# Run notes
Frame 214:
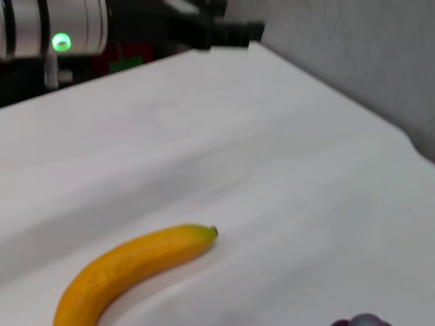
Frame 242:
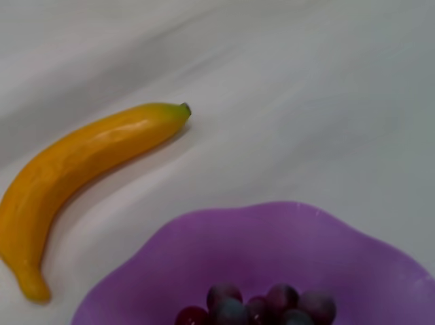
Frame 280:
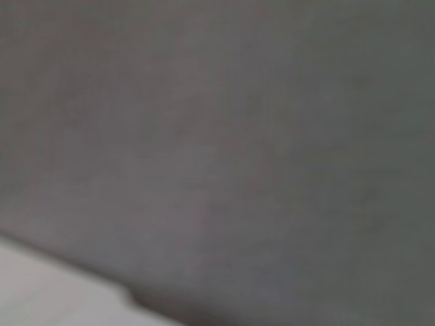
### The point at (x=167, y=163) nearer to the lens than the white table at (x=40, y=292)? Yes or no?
yes

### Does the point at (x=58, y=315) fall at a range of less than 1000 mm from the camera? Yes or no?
yes

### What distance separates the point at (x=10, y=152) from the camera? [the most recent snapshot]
618 mm

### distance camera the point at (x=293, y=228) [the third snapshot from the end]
483 mm

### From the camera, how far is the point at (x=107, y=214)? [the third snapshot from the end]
502 mm

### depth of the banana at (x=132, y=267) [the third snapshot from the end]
422 mm

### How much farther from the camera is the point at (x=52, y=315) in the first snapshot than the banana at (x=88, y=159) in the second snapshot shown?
93 mm

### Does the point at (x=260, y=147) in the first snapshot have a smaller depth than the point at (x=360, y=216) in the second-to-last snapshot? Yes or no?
no

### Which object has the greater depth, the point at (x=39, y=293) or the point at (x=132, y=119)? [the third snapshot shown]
the point at (x=39, y=293)

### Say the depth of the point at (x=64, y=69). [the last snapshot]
500 mm

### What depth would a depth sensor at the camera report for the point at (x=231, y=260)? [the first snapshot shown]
450 mm

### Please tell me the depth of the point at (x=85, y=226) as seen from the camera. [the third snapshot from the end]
489 mm

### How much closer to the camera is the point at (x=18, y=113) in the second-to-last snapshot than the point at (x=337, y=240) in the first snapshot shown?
71 mm

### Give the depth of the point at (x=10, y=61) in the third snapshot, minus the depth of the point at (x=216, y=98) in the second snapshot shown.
138 mm

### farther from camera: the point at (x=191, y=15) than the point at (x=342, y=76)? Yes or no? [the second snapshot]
yes

